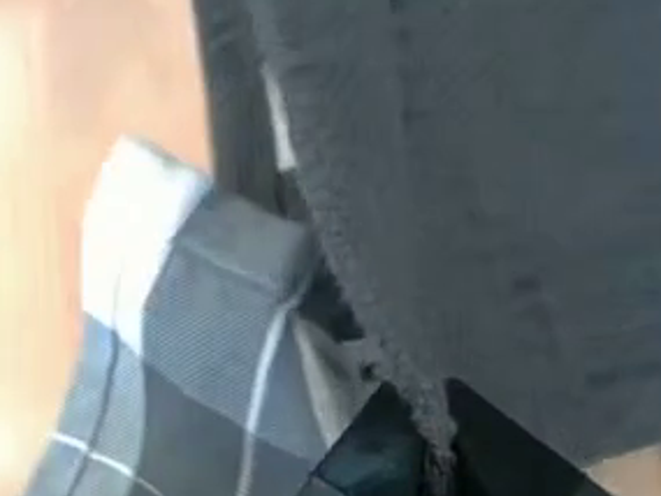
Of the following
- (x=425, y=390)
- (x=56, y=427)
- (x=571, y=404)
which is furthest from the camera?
(x=56, y=427)

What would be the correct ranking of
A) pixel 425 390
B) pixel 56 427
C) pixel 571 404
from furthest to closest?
pixel 56 427
pixel 571 404
pixel 425 390

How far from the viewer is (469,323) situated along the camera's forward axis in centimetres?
14.5

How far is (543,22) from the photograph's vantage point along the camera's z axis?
0.155 m

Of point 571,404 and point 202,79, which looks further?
point 202,79

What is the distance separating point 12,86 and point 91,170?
0.036m

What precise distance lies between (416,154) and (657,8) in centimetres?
5.6

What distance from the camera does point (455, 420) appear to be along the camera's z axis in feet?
0.278

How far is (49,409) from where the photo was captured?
0.194m

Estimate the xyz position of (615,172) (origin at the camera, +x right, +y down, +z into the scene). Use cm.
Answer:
(5.6, -1.5, 14.6)

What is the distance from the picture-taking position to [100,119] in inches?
7.72

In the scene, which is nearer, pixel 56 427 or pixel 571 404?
pixel 571 404

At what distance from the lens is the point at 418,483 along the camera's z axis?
69 mm

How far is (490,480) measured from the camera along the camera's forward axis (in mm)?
71

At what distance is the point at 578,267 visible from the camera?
0.475ft

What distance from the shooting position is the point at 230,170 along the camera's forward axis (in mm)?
175

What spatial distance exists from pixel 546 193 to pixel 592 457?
5.2 centimetres

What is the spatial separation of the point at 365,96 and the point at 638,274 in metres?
0.066

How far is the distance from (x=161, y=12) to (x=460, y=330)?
0.365 ft

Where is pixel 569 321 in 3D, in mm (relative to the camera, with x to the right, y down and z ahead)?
(47, 14, 144)

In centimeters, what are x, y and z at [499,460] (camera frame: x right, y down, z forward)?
(1.7, 2.1, 7.4)
